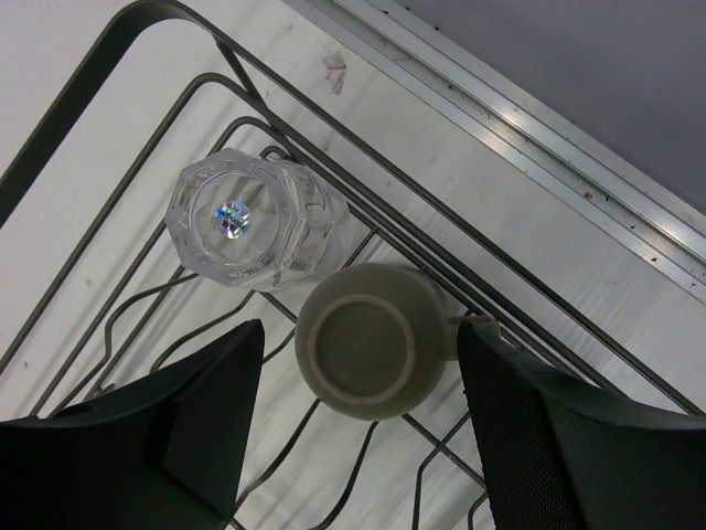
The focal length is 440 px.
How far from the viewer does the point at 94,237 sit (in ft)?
0.889

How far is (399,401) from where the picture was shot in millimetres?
158

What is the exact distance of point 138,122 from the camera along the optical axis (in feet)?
0.866

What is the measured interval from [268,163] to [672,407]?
220 millimetres

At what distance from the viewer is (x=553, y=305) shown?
217 millimetres

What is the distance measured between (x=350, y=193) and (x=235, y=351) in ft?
0.422

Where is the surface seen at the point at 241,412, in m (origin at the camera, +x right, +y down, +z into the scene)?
(-0.035, 0.040, 0.124)

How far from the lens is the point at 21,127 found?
0.925 feet

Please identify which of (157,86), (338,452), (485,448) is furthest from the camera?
(157,86)

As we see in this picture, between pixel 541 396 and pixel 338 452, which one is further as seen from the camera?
pixel 338 452

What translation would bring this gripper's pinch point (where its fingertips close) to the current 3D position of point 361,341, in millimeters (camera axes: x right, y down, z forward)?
(1, 7, 8)

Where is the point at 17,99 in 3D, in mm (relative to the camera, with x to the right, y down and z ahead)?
(-227, -113, 282)

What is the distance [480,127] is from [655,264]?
11.2 centimetres

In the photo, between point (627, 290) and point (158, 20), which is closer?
point (158, 20)

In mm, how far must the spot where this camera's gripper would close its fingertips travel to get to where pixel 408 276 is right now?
30

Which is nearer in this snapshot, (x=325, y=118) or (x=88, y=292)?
(x=325, y=118)

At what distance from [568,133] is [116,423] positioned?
236 millimetres

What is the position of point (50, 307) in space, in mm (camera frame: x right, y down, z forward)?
(-202, 23, 278)

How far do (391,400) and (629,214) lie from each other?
0.161 m

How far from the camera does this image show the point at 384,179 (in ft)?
0.763

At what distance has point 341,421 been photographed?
0.239m

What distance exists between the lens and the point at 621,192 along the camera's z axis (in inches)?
8.74

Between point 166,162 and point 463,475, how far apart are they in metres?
0.246

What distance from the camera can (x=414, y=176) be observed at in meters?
0.230

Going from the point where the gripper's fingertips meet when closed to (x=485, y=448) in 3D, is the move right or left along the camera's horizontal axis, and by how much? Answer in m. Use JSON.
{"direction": "right", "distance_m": 0.034}

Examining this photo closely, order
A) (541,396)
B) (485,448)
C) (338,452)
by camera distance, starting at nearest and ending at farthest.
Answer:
(541,396) → (485,448) → (338,452)

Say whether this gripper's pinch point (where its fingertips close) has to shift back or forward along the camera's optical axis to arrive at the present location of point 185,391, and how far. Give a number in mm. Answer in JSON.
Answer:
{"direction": "back", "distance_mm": 60}
